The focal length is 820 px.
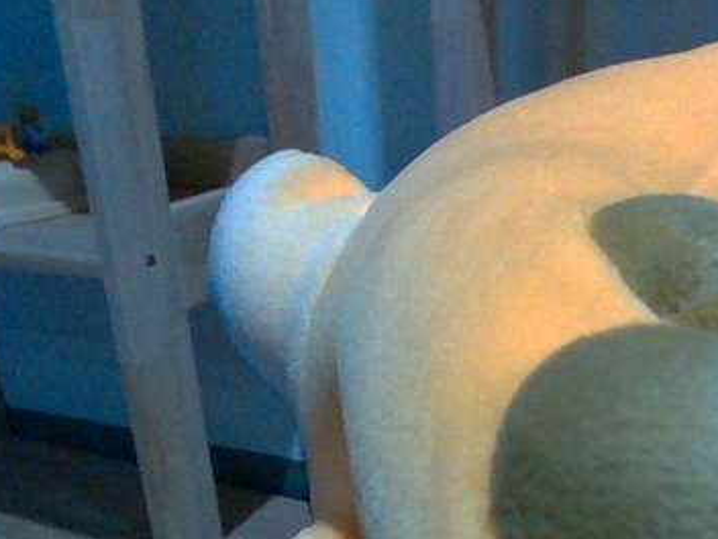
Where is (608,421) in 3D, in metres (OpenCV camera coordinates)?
(0.017, 0.010, 0.052)

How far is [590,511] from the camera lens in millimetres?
50

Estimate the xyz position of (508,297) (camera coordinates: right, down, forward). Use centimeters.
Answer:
(1.3, 0.2, 6.9)

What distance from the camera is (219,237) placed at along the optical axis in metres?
0.18

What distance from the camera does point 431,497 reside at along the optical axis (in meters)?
0.06

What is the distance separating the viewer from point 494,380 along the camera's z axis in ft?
0.21

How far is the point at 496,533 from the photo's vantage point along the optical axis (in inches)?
2.24

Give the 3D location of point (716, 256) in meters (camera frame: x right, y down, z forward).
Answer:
(0.030, -0.001, 0.064)

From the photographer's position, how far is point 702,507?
46mm

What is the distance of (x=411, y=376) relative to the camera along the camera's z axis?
7.1cm

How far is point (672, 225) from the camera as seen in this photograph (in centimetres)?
6.9

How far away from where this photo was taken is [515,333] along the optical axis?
66mm
